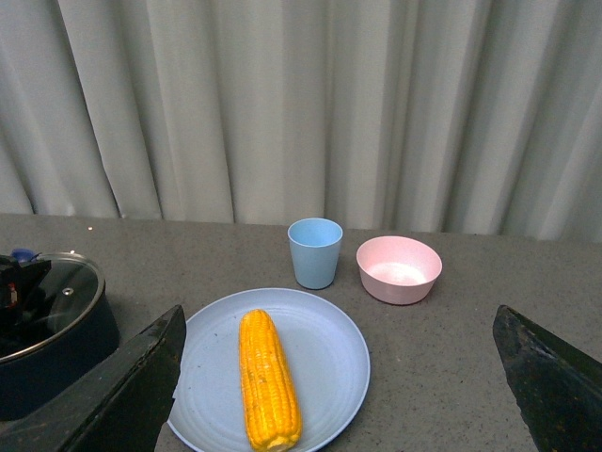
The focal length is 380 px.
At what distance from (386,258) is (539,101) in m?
0.34

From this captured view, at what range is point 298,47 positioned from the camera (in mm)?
549

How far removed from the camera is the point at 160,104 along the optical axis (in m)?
0.62

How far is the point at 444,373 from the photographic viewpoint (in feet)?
1.38

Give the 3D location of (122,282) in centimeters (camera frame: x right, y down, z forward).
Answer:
(-27.3, 8.0, 56.9)

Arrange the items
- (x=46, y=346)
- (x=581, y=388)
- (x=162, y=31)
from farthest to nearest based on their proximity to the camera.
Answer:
1. (x=162, y=31)
2. (x=46, y=346)
3. (x=581, y=388)

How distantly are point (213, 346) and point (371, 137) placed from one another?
404 millimetres

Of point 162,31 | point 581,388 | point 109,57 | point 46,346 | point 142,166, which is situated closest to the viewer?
point 581,388

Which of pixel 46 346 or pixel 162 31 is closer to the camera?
pixel 46 346

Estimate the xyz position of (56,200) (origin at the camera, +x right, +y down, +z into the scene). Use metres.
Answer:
(-0.493, -0.061, 0.747)

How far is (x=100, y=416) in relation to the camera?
0.212 ft

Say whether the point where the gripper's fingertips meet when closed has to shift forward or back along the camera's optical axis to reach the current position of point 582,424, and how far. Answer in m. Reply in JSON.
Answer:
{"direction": "back", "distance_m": 0.028}

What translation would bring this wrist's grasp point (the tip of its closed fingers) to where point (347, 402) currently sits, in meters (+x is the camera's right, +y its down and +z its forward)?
(0.038, 0.150, 0.274)

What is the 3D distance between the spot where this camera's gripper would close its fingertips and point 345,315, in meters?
0.37

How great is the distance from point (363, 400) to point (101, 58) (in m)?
0.60

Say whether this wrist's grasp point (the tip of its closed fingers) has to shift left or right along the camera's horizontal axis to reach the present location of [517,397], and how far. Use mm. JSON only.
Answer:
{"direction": "right", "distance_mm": 44}

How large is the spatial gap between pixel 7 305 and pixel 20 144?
1.479ft

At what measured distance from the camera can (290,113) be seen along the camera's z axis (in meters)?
0.59

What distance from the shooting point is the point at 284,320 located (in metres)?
0.49

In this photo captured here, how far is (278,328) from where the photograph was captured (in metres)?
0.47

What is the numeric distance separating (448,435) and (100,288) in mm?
391

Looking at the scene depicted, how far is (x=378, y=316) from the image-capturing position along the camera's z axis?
1.645ft

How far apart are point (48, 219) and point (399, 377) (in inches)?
28.35

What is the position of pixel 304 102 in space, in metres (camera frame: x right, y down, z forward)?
(0.004, -0.203, 0.592)

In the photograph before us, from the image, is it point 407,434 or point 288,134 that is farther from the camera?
point 288,134

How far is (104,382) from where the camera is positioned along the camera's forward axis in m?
0.07
